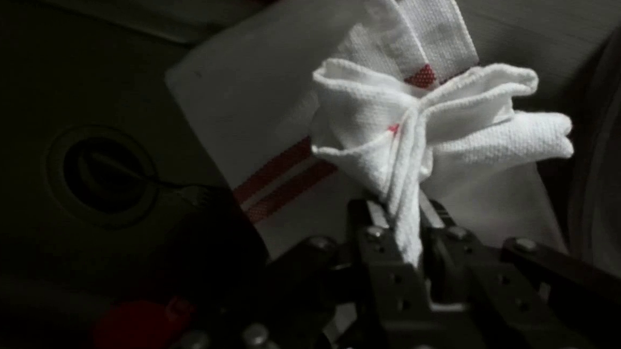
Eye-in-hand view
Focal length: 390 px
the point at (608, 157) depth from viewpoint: 167mm
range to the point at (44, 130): 399mm
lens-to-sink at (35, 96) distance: 383mm
